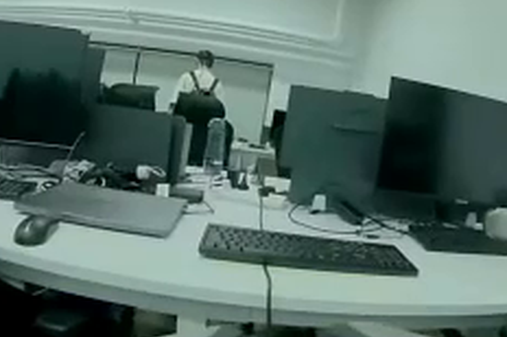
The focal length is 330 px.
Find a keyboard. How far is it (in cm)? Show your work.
Position in the image: (309, 250)
Opposite edges: (202, 240), (413, 265)
Apparent span = sqrt((413 - 202)^2 + (265 - 240)^2) = 212 px
Physical span: about 44.0 cm
Depth = focal length * physical span / apparent span = 330 * 44.0 / 212 = 68.5 cm
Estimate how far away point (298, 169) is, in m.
1.068
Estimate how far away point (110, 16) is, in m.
3.392
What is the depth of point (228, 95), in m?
3.999
